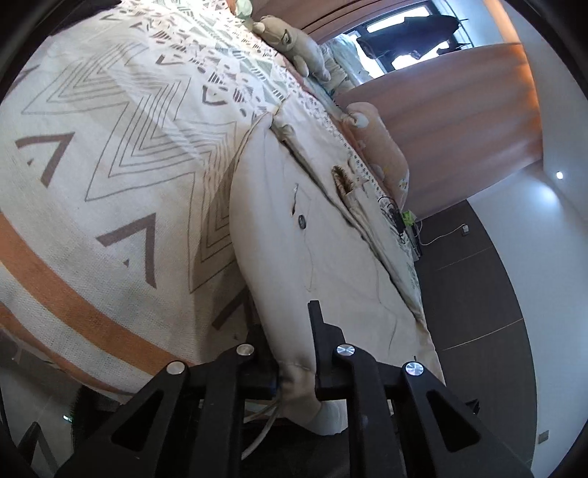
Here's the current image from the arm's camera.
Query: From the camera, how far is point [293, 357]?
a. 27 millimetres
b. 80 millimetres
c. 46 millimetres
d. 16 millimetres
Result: b
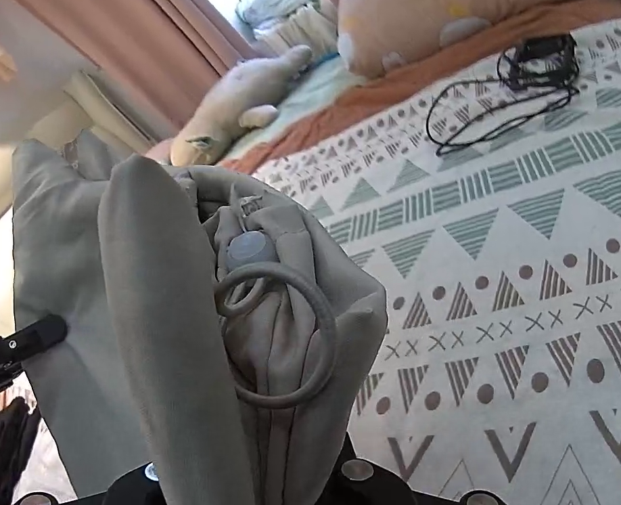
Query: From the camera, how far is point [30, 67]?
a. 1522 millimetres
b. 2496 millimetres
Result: a
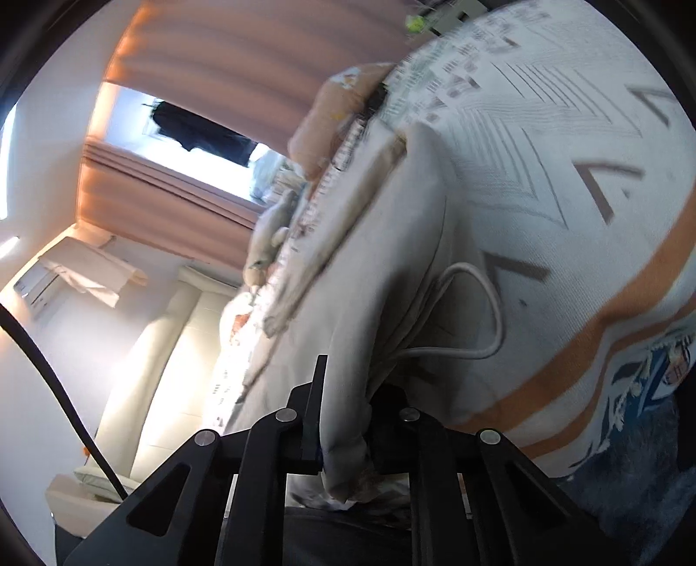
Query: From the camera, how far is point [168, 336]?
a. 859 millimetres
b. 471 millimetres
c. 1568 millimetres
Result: c
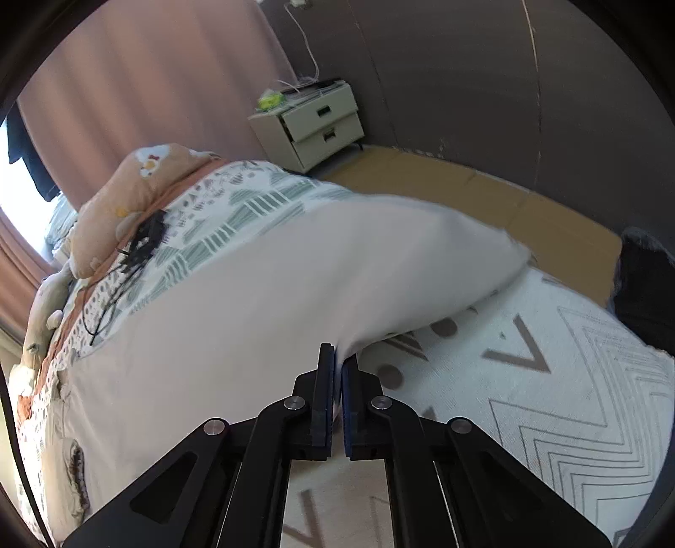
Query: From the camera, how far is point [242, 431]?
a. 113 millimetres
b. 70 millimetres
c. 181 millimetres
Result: b
